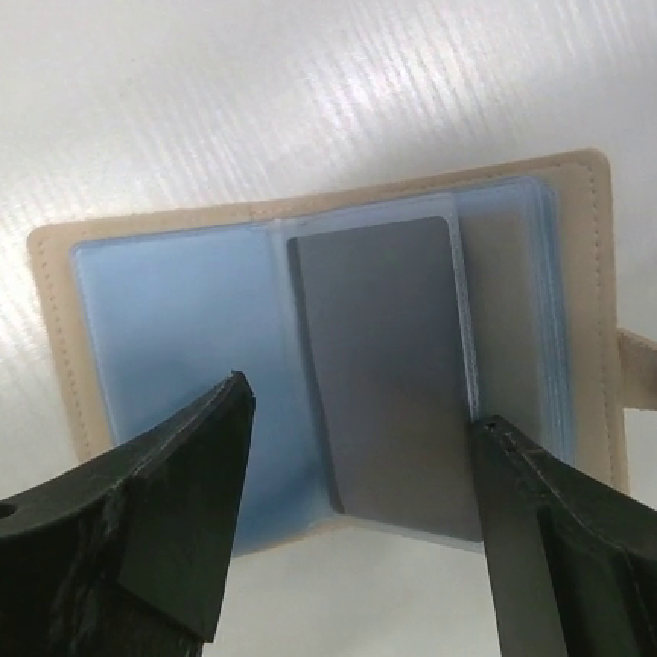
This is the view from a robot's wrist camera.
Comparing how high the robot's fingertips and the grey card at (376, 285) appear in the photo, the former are lower.
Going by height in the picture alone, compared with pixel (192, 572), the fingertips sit higher.
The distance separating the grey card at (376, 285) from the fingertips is 4 cm.
